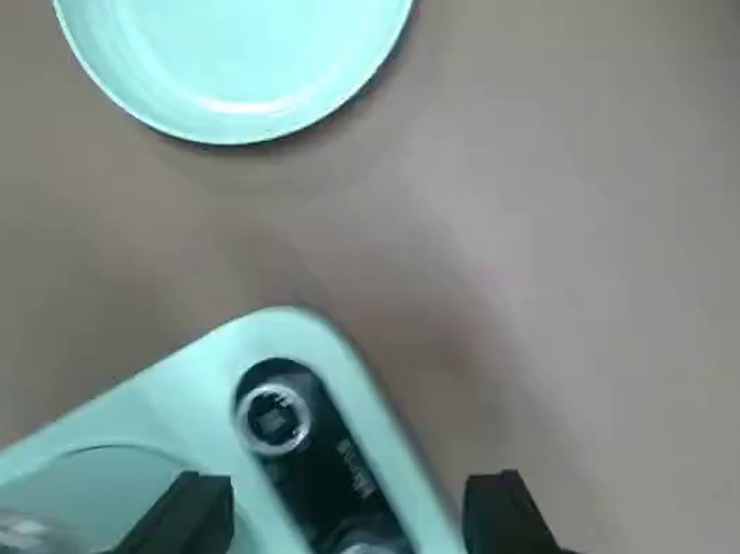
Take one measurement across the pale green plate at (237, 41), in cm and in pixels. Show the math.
True size ≈ 16.6 cm
Edges: (78, 59), (384, 59)
Size in pixels = 384 - 78 = 306 px
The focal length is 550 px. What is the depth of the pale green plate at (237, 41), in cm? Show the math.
Distance from the camera = focal length × true size / size in pixels = 550 × 16.6 / 306 = 29.8 cm
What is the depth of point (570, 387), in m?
0.31
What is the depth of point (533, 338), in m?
0.31
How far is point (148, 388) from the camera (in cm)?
27.2
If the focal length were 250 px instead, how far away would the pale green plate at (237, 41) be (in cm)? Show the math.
Distance from the camera = focal length × true size / size in pixels = 250 × 16.6 / 306 = 13.6 cm
